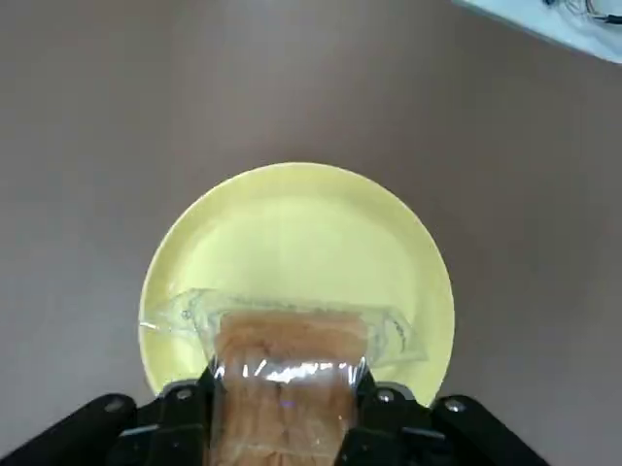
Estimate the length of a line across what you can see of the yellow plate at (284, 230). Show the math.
Real size: about 17.4 cm
Edges: (175, 224), (452, 307)
Size in the image = sqrt((452 - 175)^2 + (307 - 224)^2) = 289 px
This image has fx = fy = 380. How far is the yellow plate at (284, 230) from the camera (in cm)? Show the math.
Depth = focal length * real size / size in the image = 380 * 17.4 / 289 = 22.9 cm
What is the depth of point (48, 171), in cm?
23.4
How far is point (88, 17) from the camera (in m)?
0.24
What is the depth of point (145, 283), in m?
0.21
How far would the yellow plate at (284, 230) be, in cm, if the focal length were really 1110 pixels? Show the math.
Depth = focal length * real size / size in the image = 1110 * 17.4 / 289 = 66.8 cm
